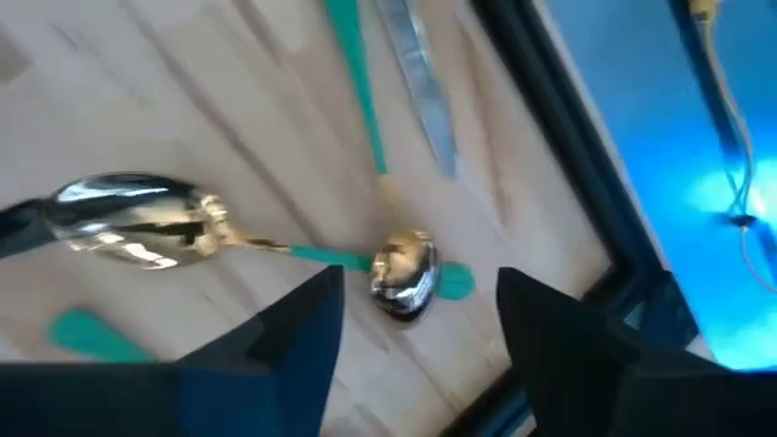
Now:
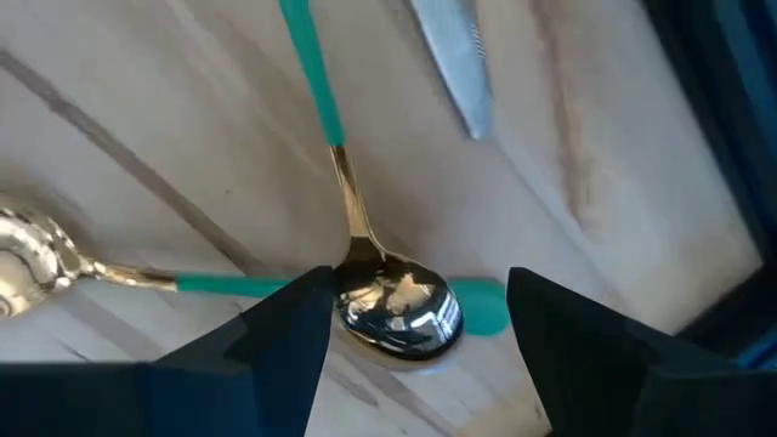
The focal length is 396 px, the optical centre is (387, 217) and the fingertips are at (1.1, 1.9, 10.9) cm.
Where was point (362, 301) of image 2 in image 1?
[378, 276]
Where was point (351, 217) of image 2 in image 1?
[386, 219]
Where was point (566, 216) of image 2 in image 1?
[501, 228]
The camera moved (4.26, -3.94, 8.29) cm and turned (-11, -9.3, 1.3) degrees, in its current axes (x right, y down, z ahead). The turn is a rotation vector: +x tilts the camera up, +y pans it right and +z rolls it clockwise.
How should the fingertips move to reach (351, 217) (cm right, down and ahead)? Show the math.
In image 1: (386, 219)
Lens distortion: small
Corrected for the turn = (386, 219) rotated by (11, 9.3, -1.3) degrees = (451, 141)
Disparity in x = 451 - 351 = 100 px
Pixels from centre = 451 - 387 = 64 px
Depth = (focal length * move right - pixels from centre * move ahead) / disparity = (396 * 4.26 - 64 * 8.29) / 100 = (1686.96 - 530.56) / 100 = 1156.4 / 100 = 11.6 cm
Right of the camera = (x - centre x) * depth / focal length = (351 - 387) * 11.6 / 396 = -1.1 cm
Down from the camera = (y - centre y) * depth / focal length = (217 - 217) * 11.6 / 396 = 0.0 cm
Offset = (right, down, depth) - fingertips = (-1.1, 0.0, 11.6) - (1.1, 1.9, 10.9) = (-2.2, -1.9, 0.7) cm
Between the fingers? maybe
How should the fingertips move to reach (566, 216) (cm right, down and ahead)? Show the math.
In image 1: (501, 228)
Lens distortion: small
Corrected for the turn = (501, 228) rotated by (11, 9.3, -1.3) degrees = (576, 146)
Disparity in y = 146 - 216 = -70 px
Pixels from centre = 146 - 217 = -71 px
Depth = (focal length * move down - pixels from centre * move ahead) / disparity = (396 * (-3.94) - (-71) * 8.29) / (-70) = (-1560.24 - (-588.59)) / (-70) = -971.65 / (-70) = 13.9 cm
Right of the camera = (x - centre x) * depth / focal length = (566 - 387) * 13.9 / 396 = 6.3 cm
Down from the camera = (y - centre y) * depth / focal length = (216 - 217) * 13.9 / 396 = 0.0 cm
Offset = (right, down, depth) - fingertips = (6.3, 0.0, 13.9) - (1.1, 1.9, 10.9) = (5.2, -1.9, 3.0) cm
Between the fingers? no
